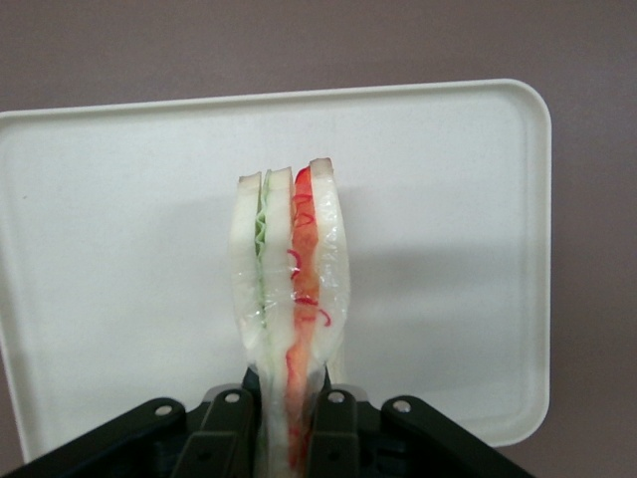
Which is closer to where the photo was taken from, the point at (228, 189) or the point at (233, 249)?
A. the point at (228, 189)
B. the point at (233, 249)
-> B
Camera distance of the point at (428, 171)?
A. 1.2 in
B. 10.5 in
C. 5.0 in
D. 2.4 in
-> B
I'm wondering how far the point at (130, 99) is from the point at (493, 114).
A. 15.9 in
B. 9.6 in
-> B
